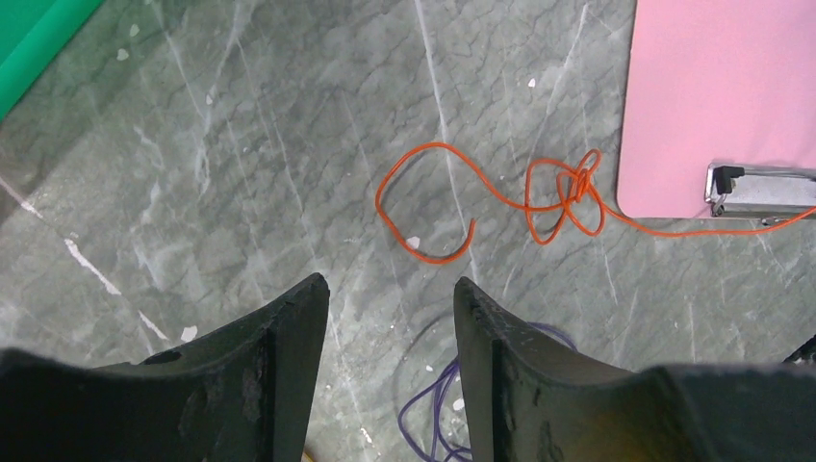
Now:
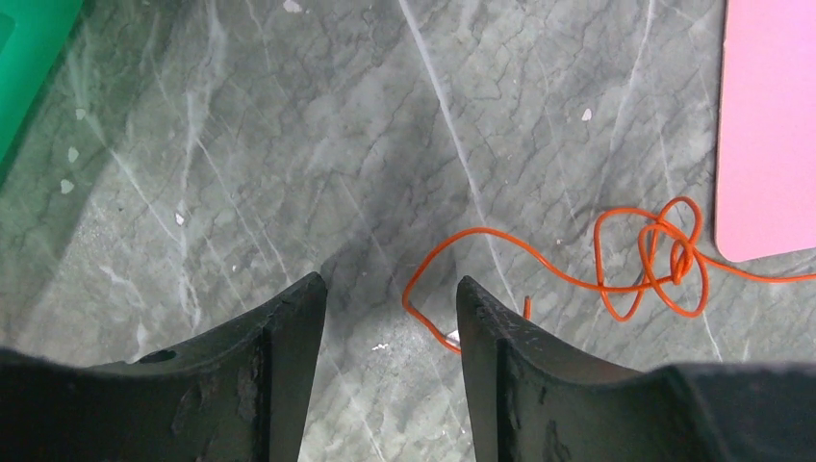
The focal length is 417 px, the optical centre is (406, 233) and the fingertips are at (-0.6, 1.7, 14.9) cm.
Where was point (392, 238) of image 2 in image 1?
[375, 149]
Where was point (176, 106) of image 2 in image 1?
[226, 10]
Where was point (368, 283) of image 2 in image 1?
[350, 183]
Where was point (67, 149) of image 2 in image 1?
[131, 25]
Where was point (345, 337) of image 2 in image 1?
[325, 226]
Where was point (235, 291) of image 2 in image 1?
[241, 169]
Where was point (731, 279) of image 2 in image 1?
[628, 234]
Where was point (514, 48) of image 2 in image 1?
[485, 22]
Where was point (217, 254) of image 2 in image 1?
[234, 135]
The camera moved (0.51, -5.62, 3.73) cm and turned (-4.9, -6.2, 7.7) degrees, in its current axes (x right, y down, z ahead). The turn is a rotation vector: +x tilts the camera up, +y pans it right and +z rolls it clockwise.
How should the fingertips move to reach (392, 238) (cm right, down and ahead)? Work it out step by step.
Same point in image 1: (375, 149)
Lens distortion: small
Without the rotation = (375, 149) rotated by (4.9, 6.2, -7.7) degrees = (406, 114)
Parallax in y = 114 − 238 = -124 px
Pixels from centre = 114 − 233 = -119 px
Depth = (focal length × move down − pixels from centre × move ahead) ÷ parallax = (417 × (-5.62) − (-119) × 3.73) ÷ (-124) = (-2343.54 − (-443.87)) ÷ (-124) = -1899.67 ÷ (-124) = 15.3 cm
Right of the camera = (x − centre x) × depth ÷ focal length = (392 − 406) × 15.3 ÷ 417 = -0.5 cm
Down from the camera = (y − centre y) × depth ÷ focal length = (238 − 233) × 15.3 ÷ 417 = 0.2 cm
From the fingertips = (right, down, depth) − fingertips = (-0.5, 0.2, 15.3) − (-0.6, 1.7, 14.9) = (0.1, -1.5, 0.4) cm
If I closed now, would that point be between the fingertips? maybe
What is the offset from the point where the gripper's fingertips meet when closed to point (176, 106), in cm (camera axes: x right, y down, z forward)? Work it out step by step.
Same point in image 1: (226, 10)
Lens distortion: small
Without the rotation = (226, 10) rotated by (4.9, 6.2, -7.7) degrees = (240, -3)
Parallax in y = -3 − 106 = -109 px
Pixels from centre = -3 − 233 = -236 px
Depth = (focal length × move down − pixels from centre × move ahead) ÷ parallax = (417 × (-5.62) − (-236) × 3.73) ÷ (-109) = (-2343.54 − (-880.28)) ÷ (-109) = -1463.26 ÷ (-109) = 13.4 cm
Right of the camera = (x − centre x) × depth ÷ focal length = (176 − 406) × 13.4 ÷ 417 = -7.4 cm
Down from the camera = (y − centre y) × depth ÷ focal length = (106 − 233) × 13.4 ÷ 417 = -4.1 cm
From the fingertips = (right, down, depth) − fingertips = (-7.4, -4.1, 13.4) − (-0.6, 1.7, 14.9) = (-6.8, -5.8, -1.5) cm
If I closed now, would that point be between the fingertips? no
